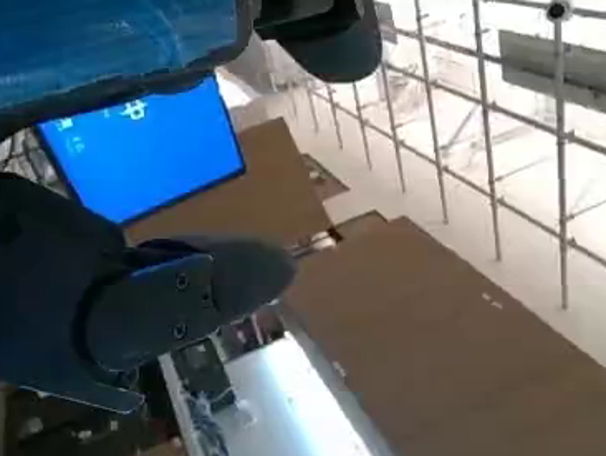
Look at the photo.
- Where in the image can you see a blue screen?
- 159,151
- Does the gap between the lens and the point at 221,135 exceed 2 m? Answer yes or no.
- No.
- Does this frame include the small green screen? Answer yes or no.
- No.
